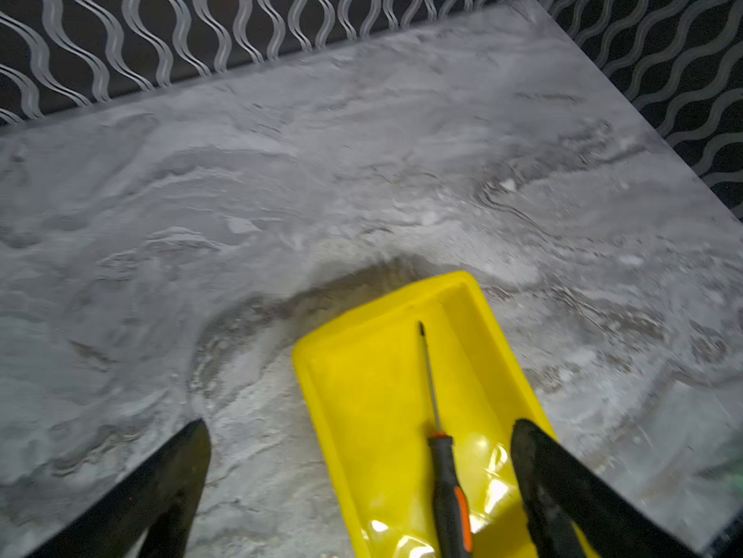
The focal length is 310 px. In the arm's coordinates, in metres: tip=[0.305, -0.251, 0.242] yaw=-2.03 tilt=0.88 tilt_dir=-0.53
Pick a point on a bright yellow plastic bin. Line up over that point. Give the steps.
Bright yellow plastic bin: at (358, 359)
Spot straight below the gripper: (340, 424)
Offset right in the picture ≈ 0.017 m
Offset up in the picture ≈ 0.058 m
Picture right, in the arm's axes = (cos(yaw), sin(yaw)) = (cos(-2.03), sin(-2.03)) = (-0.443, -0.896)
Picture up, in the arm's axes = (-sin(yaw), cos(yaw)) = (0.896, -0.443)
Move = offset right * picture right + offset up * picture up = 0.017 * (-0.443, -0.896) + 0.058 * (0.896, -0.443) = (0.044, -0.041) m
Target = tip + move = (0.305, -0.251) + (0.044, -0.041) = (0.349, -0.292) m
Length of the move = sqrt(0.044^2 + (-0.041)^2) = 0.060 m
Lined up before the move (within 0.02 m)? 0.060 >= 0.02, so no
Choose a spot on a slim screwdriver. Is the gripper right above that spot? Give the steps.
Slim screwdriver: at (448, 502)
Spot straight below the gripper: (340, 424)
Offset right in the picture ≈ 0.094 m
Offset up in the picture ≈ -0.056 m
Picture right, in the arm's axes = (cos(yaw), sin(yaw)) = (cos(-2.03), sin(-2.03)) = (-0.443, -0.896)
Picture up, in the arm's axes = (-sin(yaw), cos(yaw)) = (0.896, -0.443)
Move = offset right * picture right + offset up * picture up = 0.094 * (-0.443, -0.896) + (-0.056) * (0.896, -0.443) = (-0.092, -0.059) m
Target = tip + move = (0.305, -0.251) + (-0.092, -0.059) = (0.213, -0.310) m
Length of the move = sqrt((-0.092)^2 + (-0.059)^2) = 0.109 m
Lined up (within 0.02 m)? 0.109 >= 0.02, so no
